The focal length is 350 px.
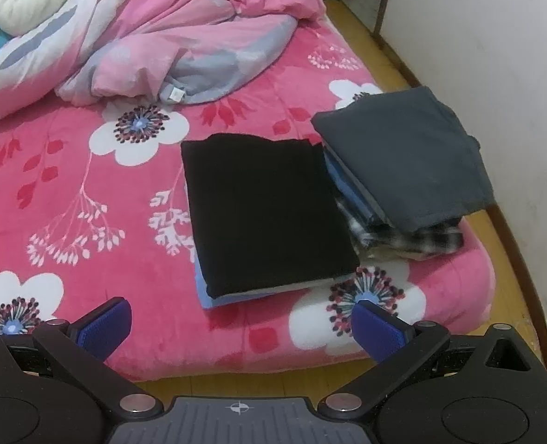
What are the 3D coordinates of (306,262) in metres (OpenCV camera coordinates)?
(0.049, 0.059, 0.504)

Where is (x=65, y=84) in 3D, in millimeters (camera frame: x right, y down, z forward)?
(-540, -366, 730)

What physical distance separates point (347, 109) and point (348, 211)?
0.625 ft

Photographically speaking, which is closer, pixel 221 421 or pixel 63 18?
pixel 221 421

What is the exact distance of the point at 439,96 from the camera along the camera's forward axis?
1.551 meters

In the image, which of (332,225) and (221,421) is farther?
(332,225)

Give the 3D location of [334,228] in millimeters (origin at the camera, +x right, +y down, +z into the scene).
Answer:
(98, 10, 545)

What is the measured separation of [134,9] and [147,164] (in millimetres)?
458

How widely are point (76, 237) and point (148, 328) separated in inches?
9.67

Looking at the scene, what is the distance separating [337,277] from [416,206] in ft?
0.522

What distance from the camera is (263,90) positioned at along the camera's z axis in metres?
0.848

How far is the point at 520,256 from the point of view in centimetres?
113.3

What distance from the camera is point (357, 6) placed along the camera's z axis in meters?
2.297

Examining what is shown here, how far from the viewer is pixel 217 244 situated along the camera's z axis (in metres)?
0.488

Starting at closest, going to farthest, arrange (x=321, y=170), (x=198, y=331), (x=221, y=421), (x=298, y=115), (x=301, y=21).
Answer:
1. (x=221, y=421)
2. (x=198, y=331)
3. (x=321, y=170)
4. (x=298, y=115)
5. (x=301, y=21)

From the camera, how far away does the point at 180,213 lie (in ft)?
2.079

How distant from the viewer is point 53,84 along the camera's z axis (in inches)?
28.31

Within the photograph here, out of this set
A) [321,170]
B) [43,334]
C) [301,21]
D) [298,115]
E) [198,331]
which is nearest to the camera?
[43,334]

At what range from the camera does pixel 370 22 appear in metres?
2.143

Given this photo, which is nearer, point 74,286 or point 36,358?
point 36,358

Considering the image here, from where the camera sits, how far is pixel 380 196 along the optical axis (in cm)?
48.7

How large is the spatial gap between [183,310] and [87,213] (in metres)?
0.296

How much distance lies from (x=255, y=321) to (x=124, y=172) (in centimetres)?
42.2
